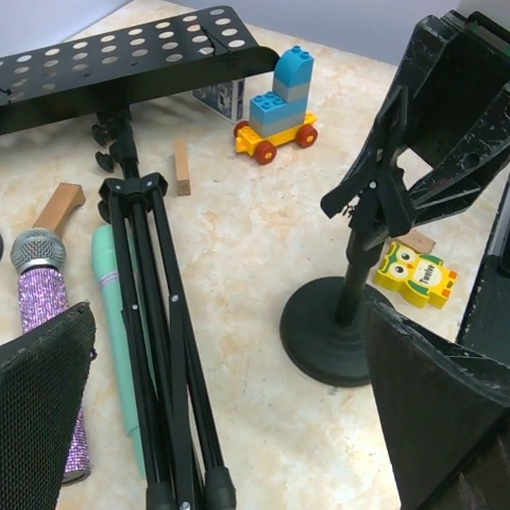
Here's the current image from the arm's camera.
<question>Would it be a mistake to describe the glittery purple microphone at 37,249 as being to the left of the owl toy at 413,273 in this photo?</question>
<answer>no</answer>
<question>Which way should the camera pan to bring the mint-green microphone at 103,241 to the middle of the frame: right or left?</question>
<answer>left</answer>
<question>If you stood facing the lens, would the owl toy at 413,273 be on your right compared to the glittery purple microphone at 37,249?</question>
<answer>no</answer>
